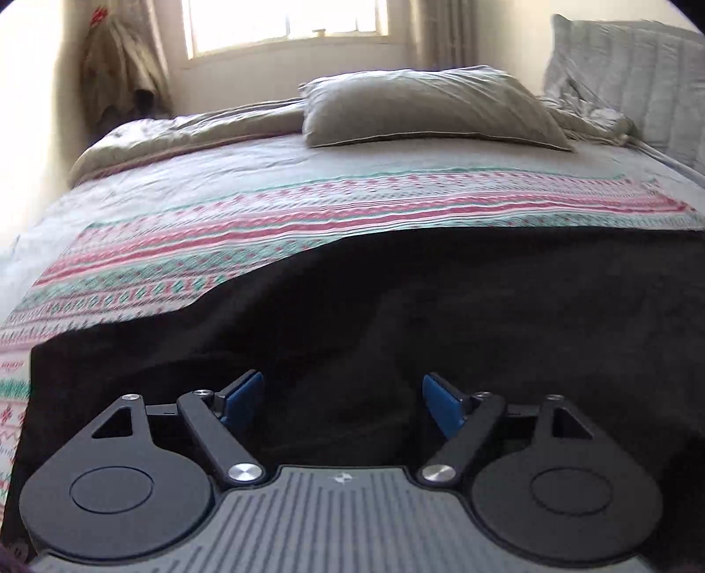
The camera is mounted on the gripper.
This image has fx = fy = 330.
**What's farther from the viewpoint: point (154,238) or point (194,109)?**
point (194,109)

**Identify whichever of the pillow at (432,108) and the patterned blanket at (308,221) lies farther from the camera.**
pillow

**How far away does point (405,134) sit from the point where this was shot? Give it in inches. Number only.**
23.3

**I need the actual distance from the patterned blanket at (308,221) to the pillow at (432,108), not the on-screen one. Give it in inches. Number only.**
18.7

